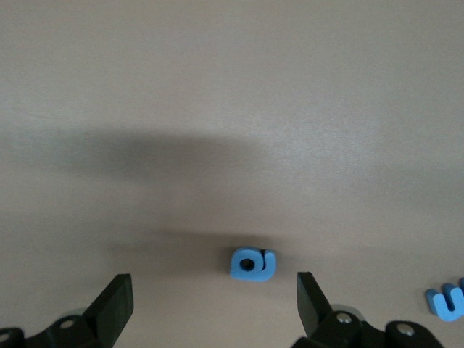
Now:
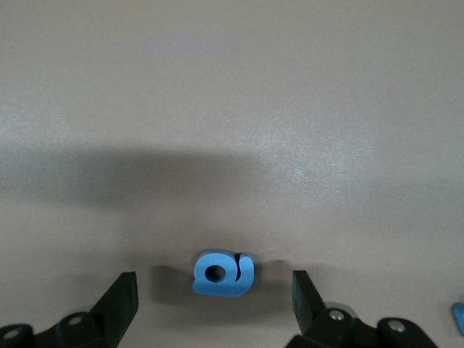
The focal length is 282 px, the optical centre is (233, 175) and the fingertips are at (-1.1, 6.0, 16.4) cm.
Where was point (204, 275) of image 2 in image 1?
[239, 266]
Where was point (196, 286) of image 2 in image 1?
[232, 274]
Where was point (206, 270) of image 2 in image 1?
[240, 262]
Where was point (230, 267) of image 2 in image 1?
[258, 260]
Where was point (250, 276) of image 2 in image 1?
[273, 267]
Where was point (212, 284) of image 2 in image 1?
[245, 272]
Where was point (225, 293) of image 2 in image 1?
[254, 279]
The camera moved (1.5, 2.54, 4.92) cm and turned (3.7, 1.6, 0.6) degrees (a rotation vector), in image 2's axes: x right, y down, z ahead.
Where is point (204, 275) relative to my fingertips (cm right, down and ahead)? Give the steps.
Same point in image 1: (239, 266)
Lens distortion: small
Corrected for the turn = (239, 266) rotated by (-3.7, -1.6, -0.6) degrees = (232, 287)
Parallax in x = 232 − 204 = 28 px
Pixels from centre = 232 − 233 = -1 px
Depth = (focal length × move right − pixels from centre × move ahead) ÷ parallax = (282 × 1.5 − (-1) × 4.92) ÷ 28 = (423 − (-4.92)) ÷ 28 = 427.92 ÷ 28 = 15.3 cm
Right of the camera = (x − centre x) × depth ÷ focal length = (204 − 233) × 15.3 ÷ 282 = -1.6 cm
Down from the camera = (y − centre y) × depth ÷ focal length = (275 − 175) × 15.3 ÷ 282 = 5.4 cm
From the fingertips = (right, down, depth) − fingertips = (-1.6, 5.4, 15.3) − (-1.1, 6.0, 16.4) = (-0.5, -0.6, -1.1) cm
Between the fingers? yes
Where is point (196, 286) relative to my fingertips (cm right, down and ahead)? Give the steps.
Same point in image 1: (232, 274)
Lens distortion: small
Corrected for the turn = (232, 274) rotated by (-3.7, -1.6, -0.6) degrees = (225, 295)
Parallax in x = 225 − 196 = 29 px
Pixels from centre = 225 − 233 = -8 px
Depth = (focal length × move right − pixels from centre × move ahead) ÷ parallax = (282 × 1.5 − (-8) × 4.92) ÷ 29 = (423 − (-39.36)) ÷ 29 = 462.36 ÷ 29 = 15.9 cm
Right of the camera = (x − centre x) × depth ÷ focal length = (196 − 233) × 15.9 ÷ 282 = -2.1 cm
Down from the camera = (y − centre y) × depth ÷ focal length = (286 − 175) × 15.9 ÷ 282 = 6.3 cm
From the fingertips = (right, down, depth) − fingertips = (-2.1, 6.3, 15.9) − (-1.1, 6.0, 16.4) = (-1.0, 0.3, -0.5) cm
Between the fingers? yes
